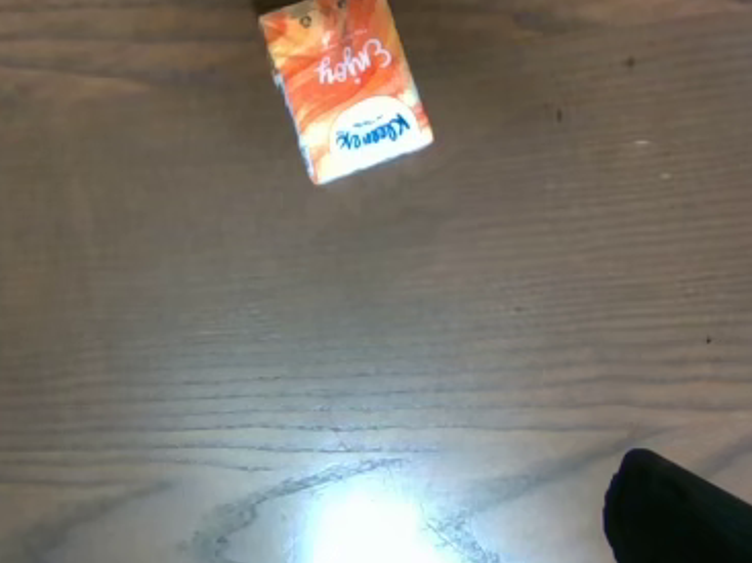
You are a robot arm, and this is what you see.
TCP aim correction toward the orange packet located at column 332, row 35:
Right 1.9 centimetres, then up 3.2 centimetres.
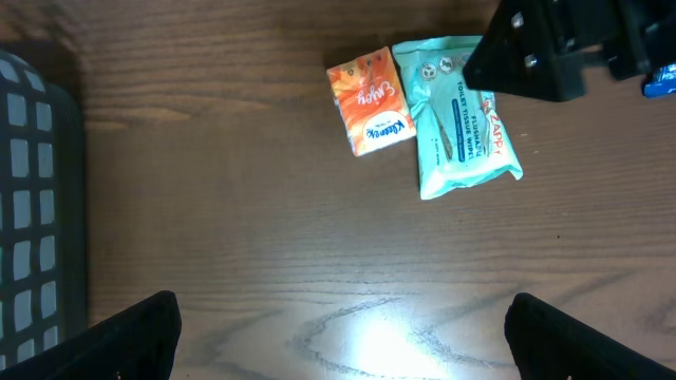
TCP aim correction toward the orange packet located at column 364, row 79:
Right 1.9 centimetres, then up 3.2 centimetres.
